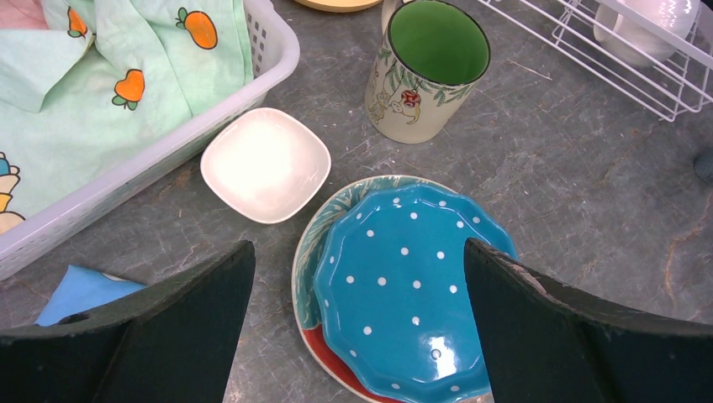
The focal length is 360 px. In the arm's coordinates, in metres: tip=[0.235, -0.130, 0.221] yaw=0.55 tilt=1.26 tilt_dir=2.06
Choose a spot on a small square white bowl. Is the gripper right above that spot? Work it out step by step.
Small square white bowl: at (266, 159)
Where the gripper would land: (321, 297)
Gap right in the picture: about -0.057 m
Gap up in the picture: about 0.132 m
Picture right, in the arm's axes = (cos(yaw), sin(yaw)) = (cos(0.55), sin(0.55)) = (0.853, 0.523)
Picture up, in the arm's axes = (-sin(yaw), cos(yaw)) = (-0.523, 0.853)
Move = gap right * picture right + gap up * picture up = -0.057 * (0.853, 0.523) + 0.132 * (-0.523, 0.853) = (-0.118, 0.083) m
New position = tip + move = (0.235, -0.130) + (-0.118, 0.083) = (0.117, -0.047) m
Distance to move = sqrt((-0.118)^2 + 0.083^2) = 0.144 m
Lined up (within 0.02 m)? 0.144 >= 0.02, so no
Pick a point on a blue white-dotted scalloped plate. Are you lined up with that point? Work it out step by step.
Blue white-dotted scalloped plate: at (389, 279)
Where the gripper would land: (321, 297)
Gap right in the picture: about 0.064 m
Gap up in the picture: about 0.020 m
Picture right, in the arm's axes = (cos(yaw), sin(yaw)) = (cos(0.55), sin(0.55)) = (0.853, 0.523)
Picture up, in the arm's axes = (-sin(yaw), cos(yaw)) = (-0.523, 0.853)
Move = gap right * picture right + gap up * picture up = 0.064 * (0.853, 0.523) + 0.020 * (-0.523, 0.853) = (0.044, 0.051) m
New position = tip + move = (0.235, -0.130) + (0.044, 0.051) = (0.279, -0.079) m
Distance to move = sqrt(0.044^2 + 0.051^2) = 0.067 m
Lined up (within 0.02 m)? 0.067 >= 0.02, so no
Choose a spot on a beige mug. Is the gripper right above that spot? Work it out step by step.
Beige mug: at (431, 62)
Where the gripper would land: (321, 297)
Gap right in the picture: about 0.111 m
Gap up in the picture: about 0.254 m
Picture right, in the arm's axes = (cos(yaw), sin(yaw)) = (cos(0.55), sin(0.55)) = (0.853, 0.523)
Picture up, in the arm's axes = (-sin(yaw), cos(yaw)) = (-0.523, 0.853)
Move = gap right * picture right + gap up * picture up = 0.111 * (0.853, 0.523) + 0.254 * (-0.523, 0.853) = (-0.038, 0.275) m
New position = tip + move = (0.235, -0.130) + (-0.038, 0.275) = (0.197, 0.145) m
Distance to move = sqrt((-0.038)^2 + 0.275^2) = 0.278 m
Lined up (within 0.02 m)? 0.278 >= 0.02, so no
